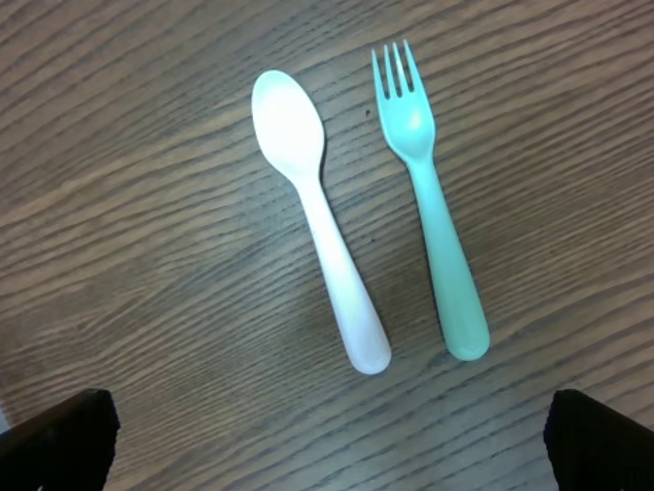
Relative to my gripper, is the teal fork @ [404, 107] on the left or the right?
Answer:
right
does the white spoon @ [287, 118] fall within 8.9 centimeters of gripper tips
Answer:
no
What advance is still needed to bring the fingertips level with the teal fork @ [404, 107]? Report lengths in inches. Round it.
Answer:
around 6 inches
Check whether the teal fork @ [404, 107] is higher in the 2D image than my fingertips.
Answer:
yes
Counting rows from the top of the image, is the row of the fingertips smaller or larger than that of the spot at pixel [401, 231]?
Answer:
larger
